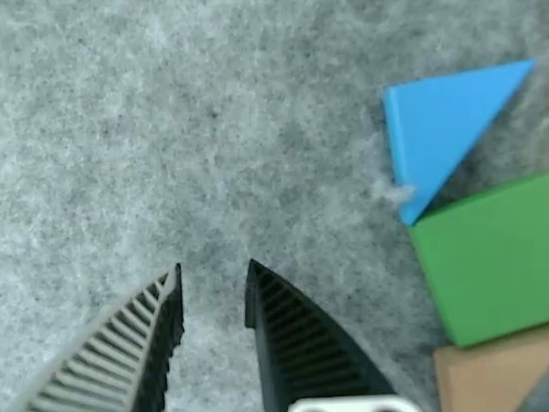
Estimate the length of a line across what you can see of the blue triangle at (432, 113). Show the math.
Actual size ≈ 2.3 cm
Opposite edges: (397, 85), (474, 145)
Size in pixels = √((474 - 397)² + (145 - 85)²) = 98 px
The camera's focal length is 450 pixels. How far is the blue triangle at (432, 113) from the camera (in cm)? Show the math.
Depth = focal length · actual size / size in pixels = 450 · 2.3 / 98 = 10.6 cm
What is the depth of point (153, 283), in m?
0.11
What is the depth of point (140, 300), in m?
0.11
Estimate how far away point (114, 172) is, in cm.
12.6
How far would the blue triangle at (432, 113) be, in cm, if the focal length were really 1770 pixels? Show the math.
Depth = focal length · actual size / size in pixels = 1770 · 2.3 / 98 = 41.5 cm
